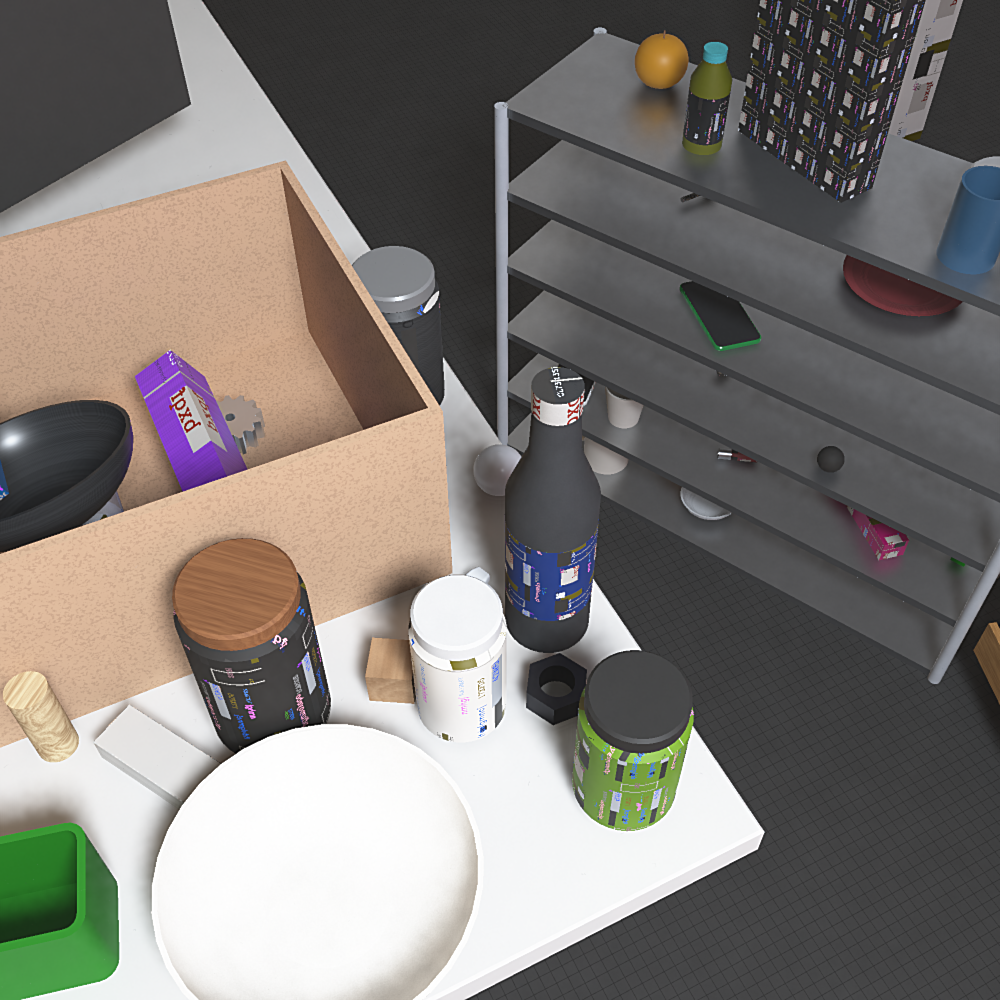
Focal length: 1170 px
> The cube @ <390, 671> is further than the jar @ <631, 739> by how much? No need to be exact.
126 millimetres
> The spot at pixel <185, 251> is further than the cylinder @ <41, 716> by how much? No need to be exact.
190 millimetres
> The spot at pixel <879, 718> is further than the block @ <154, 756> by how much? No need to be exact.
1076 millimetres
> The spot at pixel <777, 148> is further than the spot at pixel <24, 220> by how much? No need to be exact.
416 millimetres
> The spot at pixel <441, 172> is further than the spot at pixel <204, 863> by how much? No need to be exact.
2054 millimetres
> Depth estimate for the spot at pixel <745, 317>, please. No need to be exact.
1758 millimetres
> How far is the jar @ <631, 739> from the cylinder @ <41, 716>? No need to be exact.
364 millimetres
